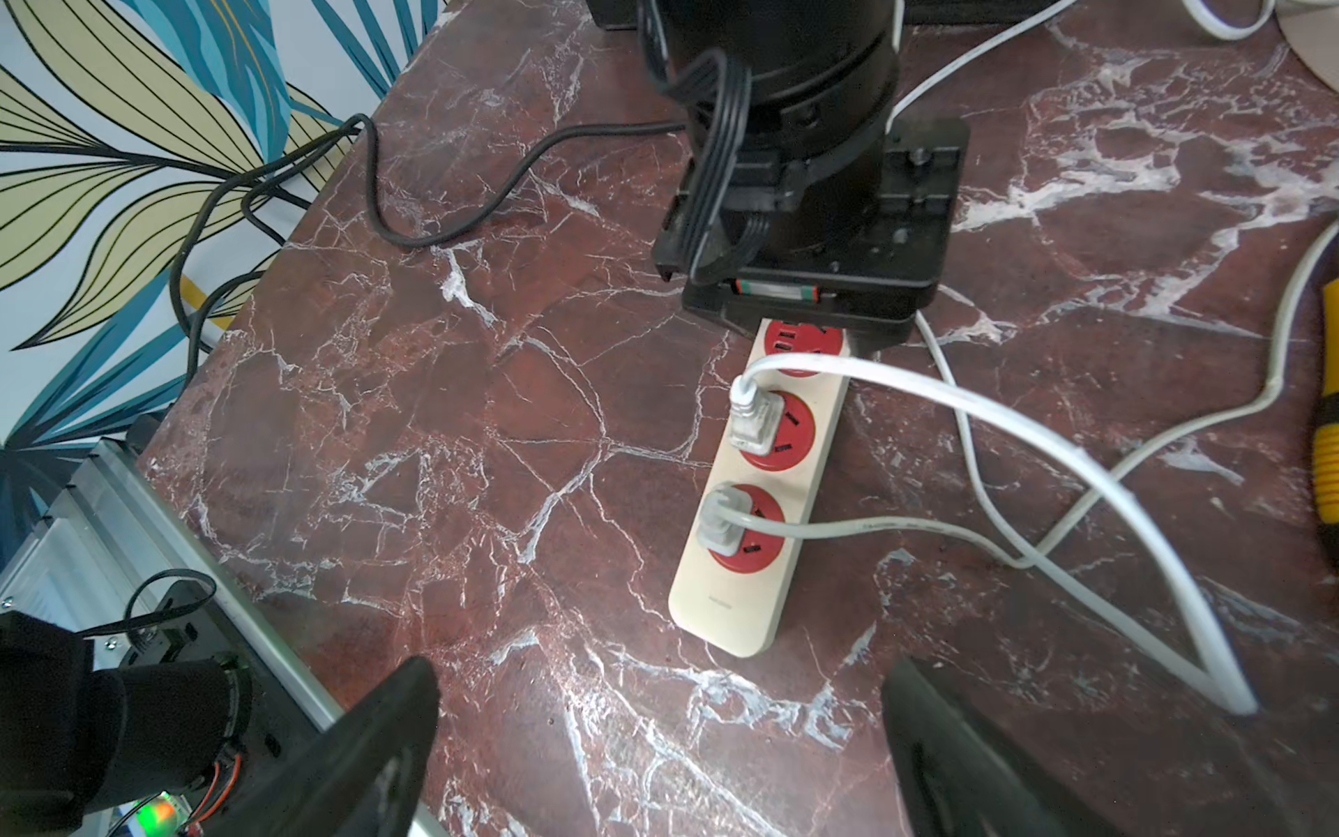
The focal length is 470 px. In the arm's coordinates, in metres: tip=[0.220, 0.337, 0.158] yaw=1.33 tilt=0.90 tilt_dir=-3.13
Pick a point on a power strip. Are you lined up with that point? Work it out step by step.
Power strip: pixel (727, 594)
Where the gripper would land if lowered straight down: (743, 652)
Gap right in the image ≈ -0.005 m
Gap up in the image ≈ 0.021 m
Image right, in the arm's axes = (cos(yaw), sin(yaw)) = (cos(1.33), sin(1.33)) = (0.238, 0.971)
Image up, in the arm's axes = (-sin(yaw), cos(yaw)) = (-0.971, 0.238)
Move = gap right · image right + gap up · image up = -0.005 · (0.238, 0.971) + 0.021 · (-0.971, 0.238) = (-0.022, 0.000) m
New position = tip + move = (0.220, 0.337) + (-0.022, 0.000) = (0.198, 0.337) m
Distance to move = √((-0.022)² + 0.000²) = 0.022 m
Lined up (within 0.02 m)? 0.022 ≥ 0.02, so no
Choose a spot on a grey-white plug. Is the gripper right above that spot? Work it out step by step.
Grey-white plug: pixel (755, 405)
Where the gripper would land if lowered straight down: (743, 652)
Gap right in the image ≈ 0.015 m
Gap up in the image ≈ 0.091 m
Image right, in the arm's axes = (cos(yaw), sin(yaw)) = (cos(1.33), sin(1.33)) = (0.238, 0.971)
Image up, in the arm's axes = (-sin(yaw), cos(yaw)) = (-0.971, 0.238)
Move = gap right · image right + gap up · image up = 0.015 · (0.238, 0.971) + 0.091 · (-0.971, 0.238) = (-0.085, 0.036) m
New position = tip + move = (0.220, 0.337) + (-0.085, 0.036) = (0.135, 0.373) m
Distance to move = √((-0.085)² + 0.036²) = 0.092 m
Lined up (within 0.02 m)? 0.092 ≥ 0.02, so no
